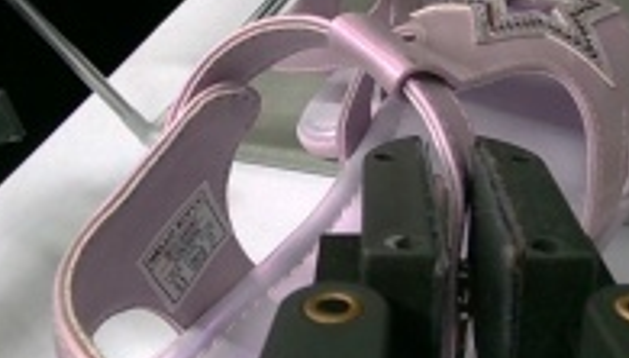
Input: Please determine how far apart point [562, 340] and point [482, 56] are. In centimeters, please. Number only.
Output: 8.4
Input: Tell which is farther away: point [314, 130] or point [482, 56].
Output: point [314, 130]
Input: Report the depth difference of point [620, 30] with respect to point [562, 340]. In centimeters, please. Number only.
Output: 8.7
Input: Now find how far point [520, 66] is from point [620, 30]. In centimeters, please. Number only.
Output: 3.7
